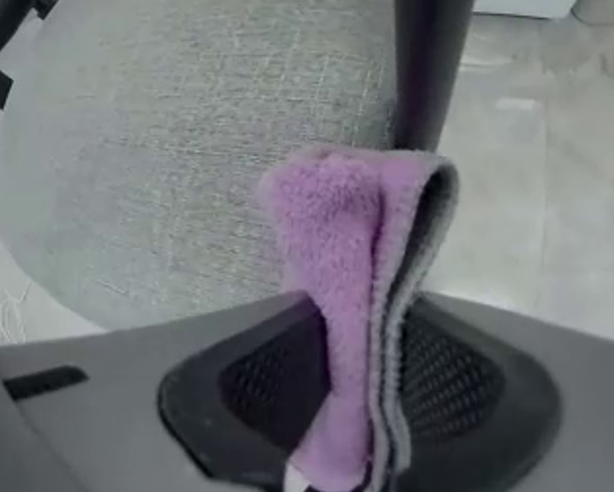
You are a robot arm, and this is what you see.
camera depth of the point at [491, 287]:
49 cm
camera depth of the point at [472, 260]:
49 cm
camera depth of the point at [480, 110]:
45 cm
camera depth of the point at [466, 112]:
46 cm
